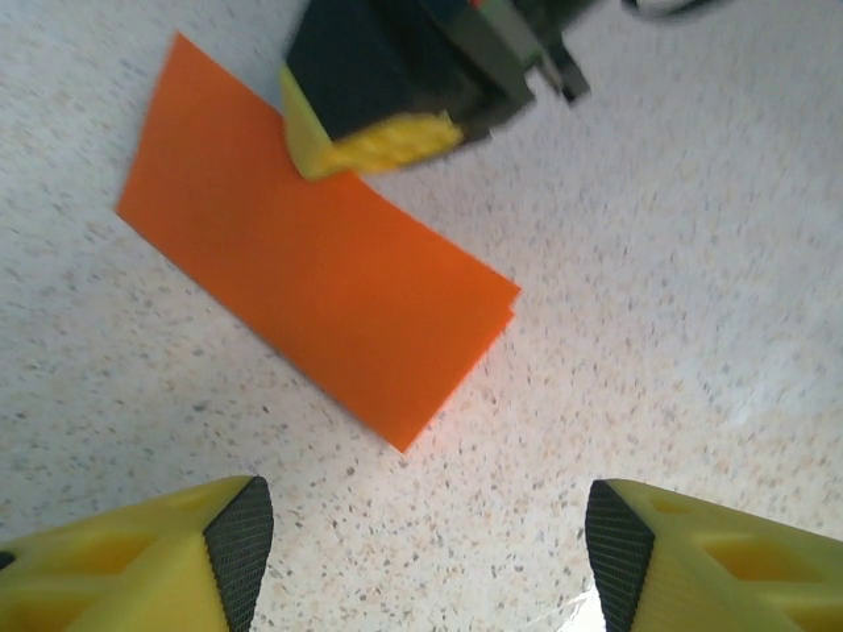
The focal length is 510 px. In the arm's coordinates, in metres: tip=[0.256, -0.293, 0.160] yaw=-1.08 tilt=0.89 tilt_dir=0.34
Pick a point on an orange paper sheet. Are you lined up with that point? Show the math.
Orange paper sheet: at (376, 306)
Spot straight below the gripper: (369, 519)
Error right in the picture: about -0.005 m
Error up in the picture: about 0.080 m
Picture right, in the arm's axes = (cos(yaw), sin(yaw)) = (cos(-1.08), sin(-1.08)) = (0.471, -0.882)
Picture up, in the arm's axes = (-sin(yaw), cos(yaw)) = (0.882, 0.471)
Move = error right * picture right + error up * picture up = -0.005 * (0.471, -0.882) + 0.080 * (0.882, 0.471) = (0.068, 0.042) m
Target = tip + move = (0.256, -0.293) + (0.068, 0.042) = (0.324, -0.251) m
Distance to move = sqrt(0.068^2 + 0.042^2) = 0.080 m
Lined up (within 0.02 m)? 0.080 >= 0.02, so no
